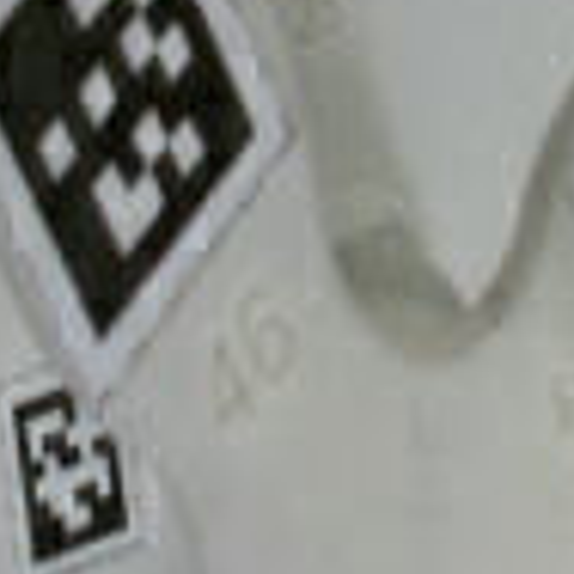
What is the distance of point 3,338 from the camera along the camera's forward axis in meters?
0.216

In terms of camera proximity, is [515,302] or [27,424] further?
[27,424]

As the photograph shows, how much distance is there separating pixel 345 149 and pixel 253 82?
113 mm

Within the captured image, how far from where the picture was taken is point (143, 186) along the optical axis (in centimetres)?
10.0

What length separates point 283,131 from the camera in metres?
0.099

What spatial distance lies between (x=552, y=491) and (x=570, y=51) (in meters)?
0.119

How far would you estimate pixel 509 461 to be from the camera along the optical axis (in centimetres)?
10.1

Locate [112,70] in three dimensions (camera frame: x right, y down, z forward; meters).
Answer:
(-0.017, -0.012, 0.099)

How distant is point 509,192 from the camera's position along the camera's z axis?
21.0 cm

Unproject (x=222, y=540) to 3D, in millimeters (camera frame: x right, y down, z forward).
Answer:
(-6, 15, 103)

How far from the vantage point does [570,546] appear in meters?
0.101

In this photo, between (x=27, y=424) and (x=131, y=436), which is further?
(x=27, y=424)

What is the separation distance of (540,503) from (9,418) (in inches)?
5.66

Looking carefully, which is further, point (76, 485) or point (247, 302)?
point (76, 485)

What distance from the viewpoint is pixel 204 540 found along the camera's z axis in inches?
4.04

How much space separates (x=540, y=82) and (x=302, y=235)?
122 mm

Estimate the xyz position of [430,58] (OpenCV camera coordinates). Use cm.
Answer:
(3.1, -2.8, 20.8)

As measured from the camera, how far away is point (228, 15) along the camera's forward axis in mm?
98

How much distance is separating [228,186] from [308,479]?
1.9cm

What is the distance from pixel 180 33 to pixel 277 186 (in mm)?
13

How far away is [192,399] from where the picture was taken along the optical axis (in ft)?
0.333
